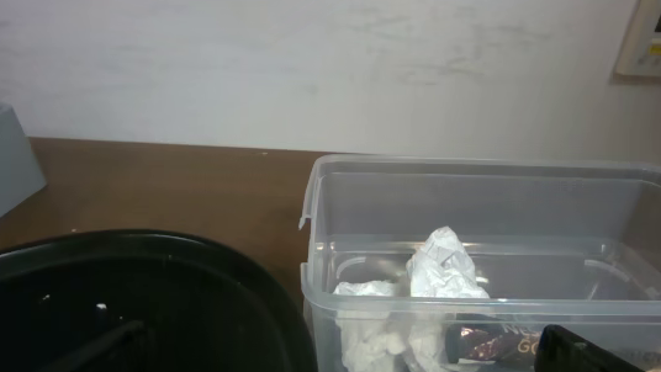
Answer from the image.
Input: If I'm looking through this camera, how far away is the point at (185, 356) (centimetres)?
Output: Looks like 28.6 centimetres.
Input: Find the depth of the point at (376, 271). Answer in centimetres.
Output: 37.2 centimetres from the camera.
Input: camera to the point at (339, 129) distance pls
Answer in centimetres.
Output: It's about 62.3 centimetres away.
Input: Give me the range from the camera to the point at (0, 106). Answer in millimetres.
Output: About 479 millimetres from the camera.
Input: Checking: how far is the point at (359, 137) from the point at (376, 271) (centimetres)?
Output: Approximately 29.8 centimetres.
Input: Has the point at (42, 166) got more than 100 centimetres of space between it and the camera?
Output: No.
